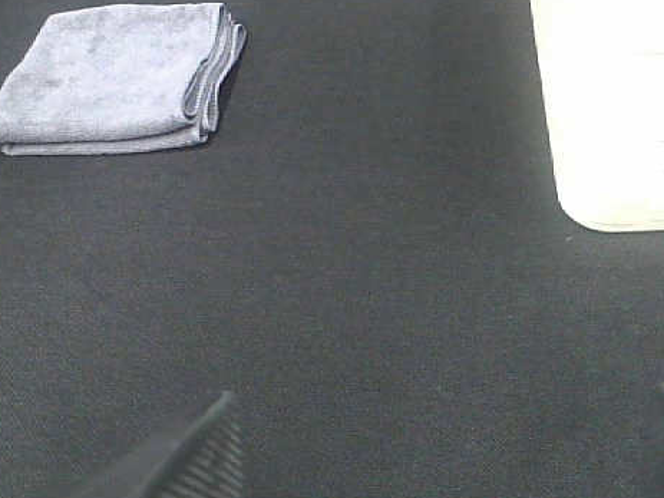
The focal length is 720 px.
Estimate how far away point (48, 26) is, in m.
0.603
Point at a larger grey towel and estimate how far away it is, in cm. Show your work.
Location: (124, 78)
Edges: (5, 81), (223, 77)
Apparent size = √((223 - 5)² + (81 - 77)²) = 218 px
Real size ≈ 16.5 cm
Distance from the camera = focal length × real size / apparent size = 720 × 16.5 / 218 = 54.5 cm
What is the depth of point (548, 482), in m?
0.365
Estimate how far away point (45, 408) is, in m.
0.402
